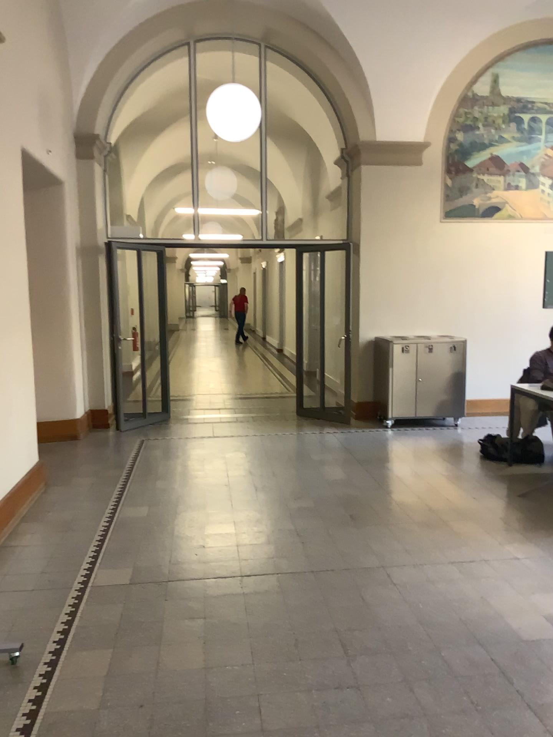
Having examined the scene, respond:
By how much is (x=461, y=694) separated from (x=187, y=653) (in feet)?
3.71

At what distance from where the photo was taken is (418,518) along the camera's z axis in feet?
13.6

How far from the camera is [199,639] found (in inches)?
108

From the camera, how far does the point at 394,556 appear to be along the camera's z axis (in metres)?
3.57

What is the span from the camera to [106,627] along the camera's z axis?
112 inches

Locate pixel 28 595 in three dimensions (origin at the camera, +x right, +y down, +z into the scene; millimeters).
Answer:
(-1264, 1209, 3129)

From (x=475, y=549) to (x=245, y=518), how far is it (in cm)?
150

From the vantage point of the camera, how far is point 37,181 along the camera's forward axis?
15.6ft

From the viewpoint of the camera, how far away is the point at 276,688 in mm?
2404

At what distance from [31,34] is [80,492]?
3458 millimetres

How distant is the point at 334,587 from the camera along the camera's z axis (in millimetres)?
3197

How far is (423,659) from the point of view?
8.43 feet

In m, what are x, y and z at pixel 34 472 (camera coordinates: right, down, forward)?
(-1.79, 0.83, 4.53)

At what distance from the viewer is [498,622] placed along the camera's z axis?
2.84 m

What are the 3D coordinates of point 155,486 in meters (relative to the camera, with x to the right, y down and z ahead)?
(-0.94, 0.99, 4.78)

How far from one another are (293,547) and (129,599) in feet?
3.45
